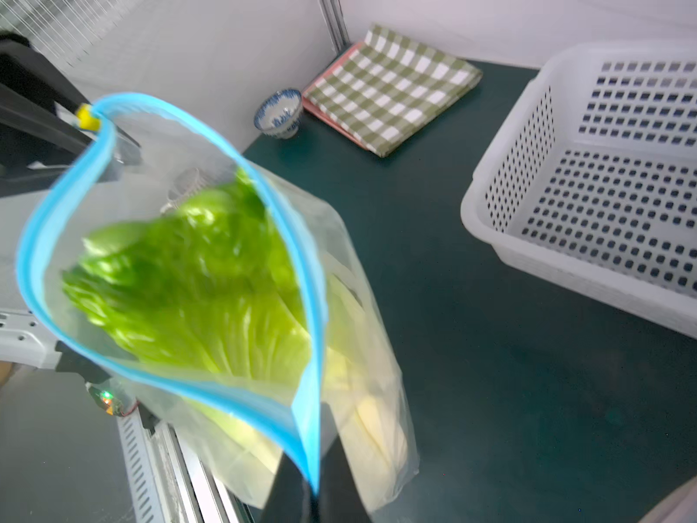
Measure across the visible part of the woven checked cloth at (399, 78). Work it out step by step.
Actual size ≈ 23.4 cm
Edges: (345, 131), (431, 48)
Size in the image = sqrt((431 - 345)^2 + (131 - 48)^2) = 120 px
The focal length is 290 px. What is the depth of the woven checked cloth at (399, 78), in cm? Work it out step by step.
Depth = focal length * actual size / size in the image = 290 * 23.4 / 120 = 56.5 cm
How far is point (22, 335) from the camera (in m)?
0.35
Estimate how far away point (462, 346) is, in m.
0.34
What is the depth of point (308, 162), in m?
0.61
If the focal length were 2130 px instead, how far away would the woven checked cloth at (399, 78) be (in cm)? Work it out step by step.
Depth = focal length * actual size / size in the image = 2130 * 23.4 / 120 = 415.4 cm
